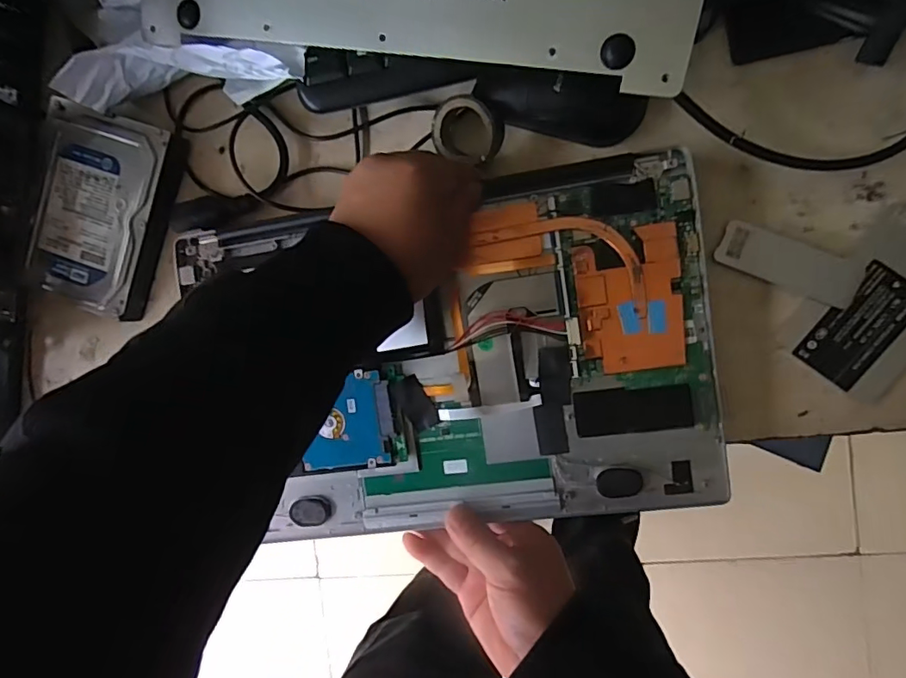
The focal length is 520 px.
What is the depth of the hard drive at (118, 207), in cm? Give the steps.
Edges: (126, 117), (75, 302)
Real span ≈ 14.4 cm
Span in pixels = √((126 − 75)² + (302 − 117)²) = 192 px
Depth = focal length × real span ÷ span in pixels = 520 × 14.4 ÷ 192 = 39.0 cm
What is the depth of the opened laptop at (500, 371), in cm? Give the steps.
Edges: (180, 292), (702, 233)
Real span ≈ 35.7 cm
Span in pixels = √((702 − 180)² + (292 − 233)²) = 525 px
Depth = focal length × real span ÷ span in pixels = 520 × 35.7 ÷ 525 = 35.4 cm
